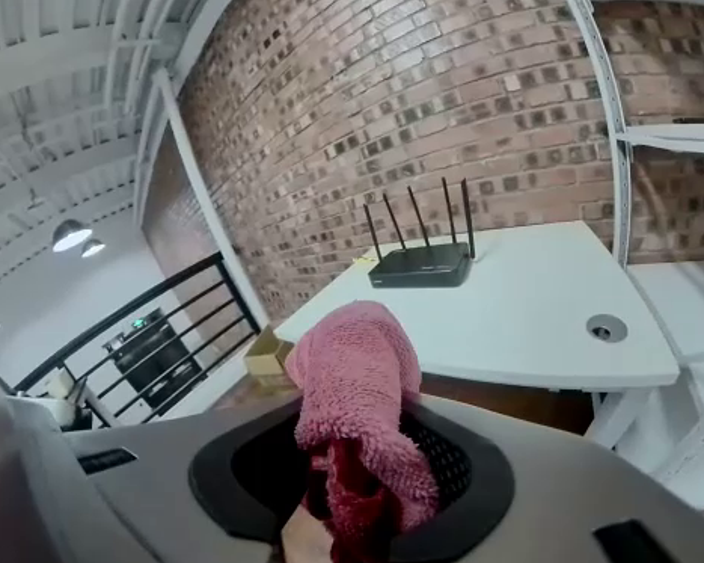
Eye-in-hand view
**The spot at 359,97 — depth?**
73.3 cm

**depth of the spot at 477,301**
43.4 cm

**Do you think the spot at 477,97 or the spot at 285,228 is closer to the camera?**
the spot at 477,97

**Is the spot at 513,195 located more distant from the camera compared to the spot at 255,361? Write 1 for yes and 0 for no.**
0

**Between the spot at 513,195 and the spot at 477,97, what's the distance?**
34.0 cm

